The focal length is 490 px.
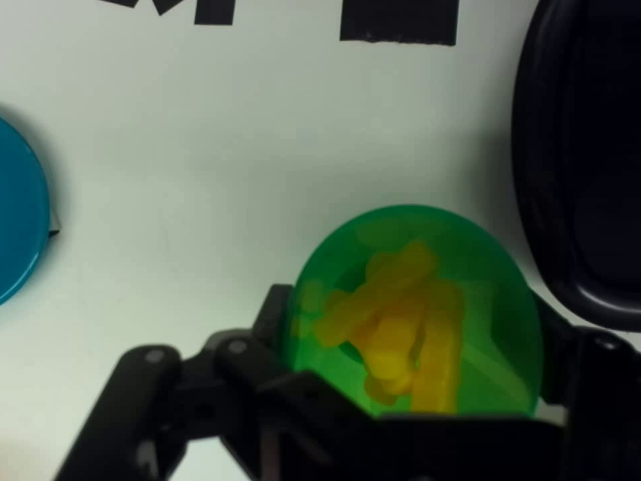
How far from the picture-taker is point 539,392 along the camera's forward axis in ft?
0.466

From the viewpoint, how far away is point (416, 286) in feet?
0.494

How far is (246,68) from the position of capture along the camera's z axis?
0.720 feet

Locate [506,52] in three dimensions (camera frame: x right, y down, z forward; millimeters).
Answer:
(79, -80, 212)

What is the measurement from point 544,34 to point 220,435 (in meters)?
0.174

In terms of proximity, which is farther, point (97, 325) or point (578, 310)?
point (97, 325)

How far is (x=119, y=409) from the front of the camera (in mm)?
94

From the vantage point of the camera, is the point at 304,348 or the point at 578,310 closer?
the point at 304,348

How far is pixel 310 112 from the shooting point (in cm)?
21.7

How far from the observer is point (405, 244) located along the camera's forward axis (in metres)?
0.153

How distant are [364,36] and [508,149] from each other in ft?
0.259

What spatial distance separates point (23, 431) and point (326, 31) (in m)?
0.233

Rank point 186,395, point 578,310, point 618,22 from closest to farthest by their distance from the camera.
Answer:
point 186,395 → point 578,310 → point 618,22

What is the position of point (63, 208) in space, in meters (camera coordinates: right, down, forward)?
(-0.120, -0.015, 0.225)

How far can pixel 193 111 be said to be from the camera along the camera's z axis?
0.221 m

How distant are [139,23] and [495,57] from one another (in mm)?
160

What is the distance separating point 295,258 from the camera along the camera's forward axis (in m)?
0.218

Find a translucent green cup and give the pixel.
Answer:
(480, 381)
